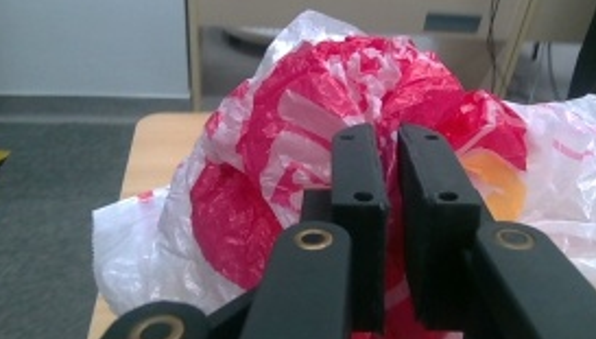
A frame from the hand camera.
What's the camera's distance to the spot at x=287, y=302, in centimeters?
6.1 cm

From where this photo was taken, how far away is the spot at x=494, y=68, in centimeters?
168.1 cm

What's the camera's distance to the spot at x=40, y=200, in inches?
48.3 in

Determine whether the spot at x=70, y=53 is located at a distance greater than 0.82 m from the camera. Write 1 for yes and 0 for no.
1

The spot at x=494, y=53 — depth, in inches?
65.7 in

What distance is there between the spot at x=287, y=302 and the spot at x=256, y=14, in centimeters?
149.3 cm

